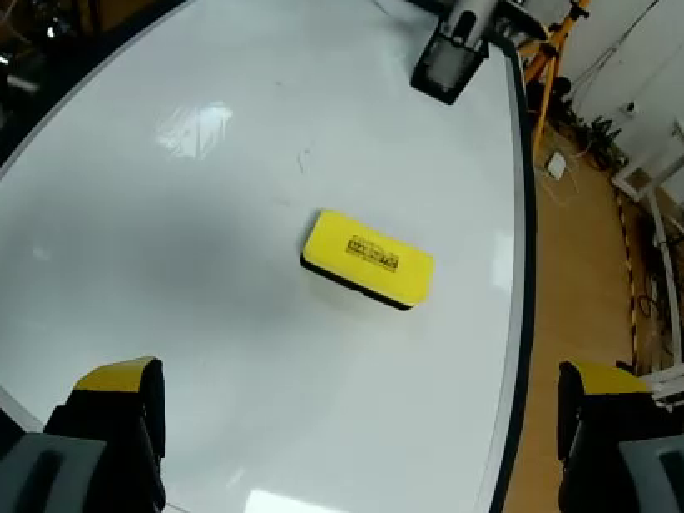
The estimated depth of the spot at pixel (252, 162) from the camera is 330 mm.
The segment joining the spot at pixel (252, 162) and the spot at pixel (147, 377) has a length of 280 mm.
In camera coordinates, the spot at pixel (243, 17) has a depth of 430 mm.
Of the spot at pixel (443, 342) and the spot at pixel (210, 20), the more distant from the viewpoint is the spot at pixel (210, 20).
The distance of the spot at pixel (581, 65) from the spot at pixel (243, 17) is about 2548 mm.
